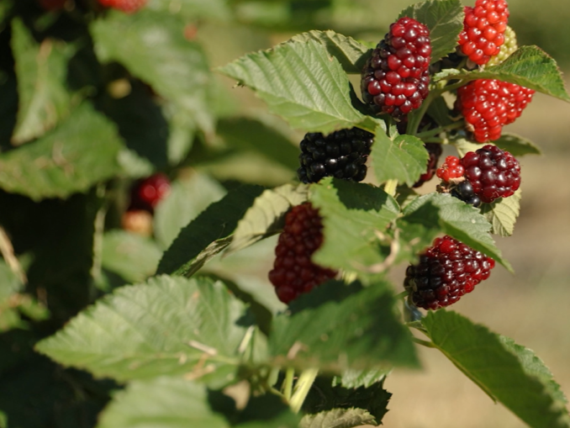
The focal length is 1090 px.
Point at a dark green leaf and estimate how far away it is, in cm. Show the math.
Position in the image: (156, 332)
Edges: (39, 342), (249, 325)
Span in the image = √((249 - 39)² + (342 - 325)²) = 211 px
Physical span ≈ 5.8 cm
Distance from the camera = focal length · physical span / span in the image = 1090 · 5.8 / 211 = 30.0 cm
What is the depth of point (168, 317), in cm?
30.0
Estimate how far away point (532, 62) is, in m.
0.32
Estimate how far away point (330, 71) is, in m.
0.32
